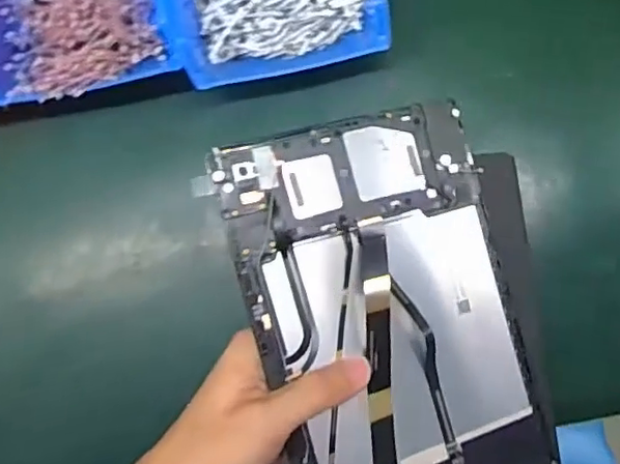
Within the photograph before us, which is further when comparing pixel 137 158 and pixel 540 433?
pixel 137 158

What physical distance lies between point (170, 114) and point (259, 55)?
0.070m

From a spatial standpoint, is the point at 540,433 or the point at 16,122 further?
the point at 16,122

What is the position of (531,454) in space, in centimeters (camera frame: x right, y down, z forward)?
(13.3, 13.3, 36.7)

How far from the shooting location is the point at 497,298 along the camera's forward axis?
1.219 ft

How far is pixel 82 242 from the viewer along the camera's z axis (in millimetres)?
449

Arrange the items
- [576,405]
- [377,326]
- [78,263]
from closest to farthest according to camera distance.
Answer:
[377,326], [576,405], [78,263]

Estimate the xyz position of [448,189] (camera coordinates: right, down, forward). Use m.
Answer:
(0.083, -0.026, 0.370)

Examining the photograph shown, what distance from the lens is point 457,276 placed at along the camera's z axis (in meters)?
0.371

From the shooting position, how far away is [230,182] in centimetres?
34.6

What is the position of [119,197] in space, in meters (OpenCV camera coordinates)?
(-0.124, -0.023, 0.444)

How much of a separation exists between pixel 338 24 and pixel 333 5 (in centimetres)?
1.4

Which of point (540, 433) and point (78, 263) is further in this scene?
point (78, 263)

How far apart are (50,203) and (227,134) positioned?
0.416ft

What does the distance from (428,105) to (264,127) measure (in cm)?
12.3

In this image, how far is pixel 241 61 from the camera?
16.39 inches

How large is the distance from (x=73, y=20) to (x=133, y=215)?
127 millimetres

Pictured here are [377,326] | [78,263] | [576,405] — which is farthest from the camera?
[78,263]

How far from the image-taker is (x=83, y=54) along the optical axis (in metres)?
0.409

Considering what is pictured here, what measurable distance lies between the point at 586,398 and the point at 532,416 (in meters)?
0.063

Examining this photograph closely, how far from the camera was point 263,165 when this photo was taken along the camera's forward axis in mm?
349

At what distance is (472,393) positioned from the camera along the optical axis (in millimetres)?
367

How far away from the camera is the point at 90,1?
418mm
